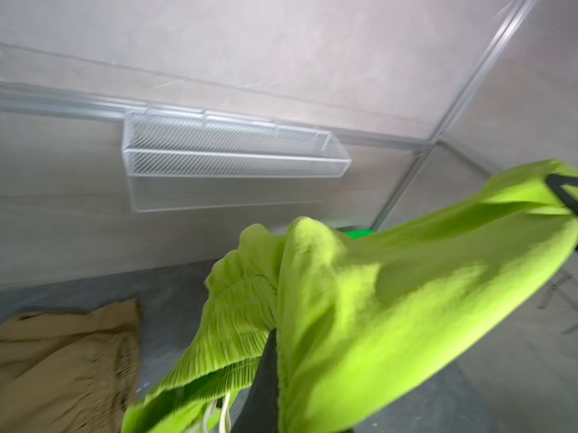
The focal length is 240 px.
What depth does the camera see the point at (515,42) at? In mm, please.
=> The camera is 605 mm from the point at (515,42).
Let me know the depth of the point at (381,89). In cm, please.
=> The depth is 59.2 cm.
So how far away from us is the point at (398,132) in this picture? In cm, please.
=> Depth: 72.5 cm.
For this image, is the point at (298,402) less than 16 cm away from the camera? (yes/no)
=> Yes
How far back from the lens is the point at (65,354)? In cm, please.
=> The depth is 47.0 cm.
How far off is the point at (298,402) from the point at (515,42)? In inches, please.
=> They're about 36.6 in apart.
